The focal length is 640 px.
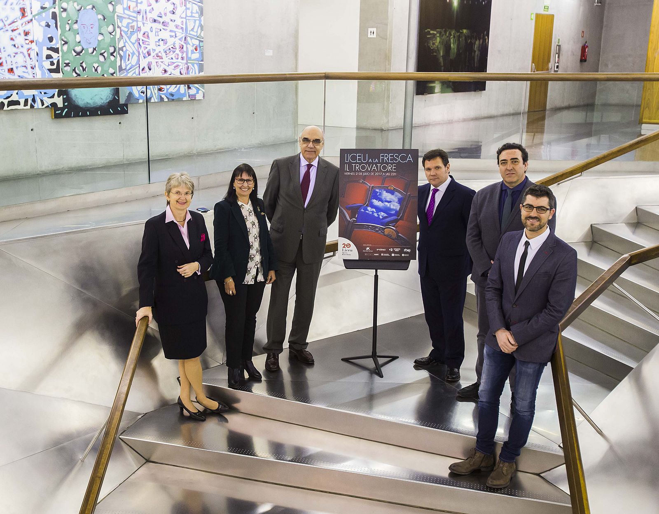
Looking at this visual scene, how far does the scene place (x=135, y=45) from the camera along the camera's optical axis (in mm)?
7121

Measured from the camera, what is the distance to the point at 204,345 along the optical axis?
4.39 m

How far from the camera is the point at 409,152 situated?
15.2 ft

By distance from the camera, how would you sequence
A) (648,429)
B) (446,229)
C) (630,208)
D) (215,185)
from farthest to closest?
(630,208), (215,185), (446,229), (648,429)

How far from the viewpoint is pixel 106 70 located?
6.79 metres

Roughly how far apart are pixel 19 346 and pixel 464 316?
3.82 metres

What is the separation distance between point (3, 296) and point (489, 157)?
498 cm

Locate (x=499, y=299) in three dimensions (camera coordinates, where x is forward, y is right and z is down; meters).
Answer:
(3.64, 0.97, 0.24)

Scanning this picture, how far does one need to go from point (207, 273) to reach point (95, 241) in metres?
0.87

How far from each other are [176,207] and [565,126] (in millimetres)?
4654

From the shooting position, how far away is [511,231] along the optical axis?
3727 mm

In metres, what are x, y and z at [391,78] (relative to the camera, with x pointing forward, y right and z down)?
(6.54, 0.63, -1.82)

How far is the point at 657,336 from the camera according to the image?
14.1ft

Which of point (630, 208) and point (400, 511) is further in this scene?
point (630, 208)

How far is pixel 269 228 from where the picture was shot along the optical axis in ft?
17.8

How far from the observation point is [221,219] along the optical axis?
432cm

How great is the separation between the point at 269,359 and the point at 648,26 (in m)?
13.3

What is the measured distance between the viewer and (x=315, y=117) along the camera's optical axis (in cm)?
610

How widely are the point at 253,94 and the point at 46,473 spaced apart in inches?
134

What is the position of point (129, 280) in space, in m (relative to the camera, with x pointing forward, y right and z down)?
(4.93, -1.54, 0.18)

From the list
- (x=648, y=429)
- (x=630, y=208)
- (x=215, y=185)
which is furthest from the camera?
(x=630, y=208)

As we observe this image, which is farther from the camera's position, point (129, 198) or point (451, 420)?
point (129, 198)
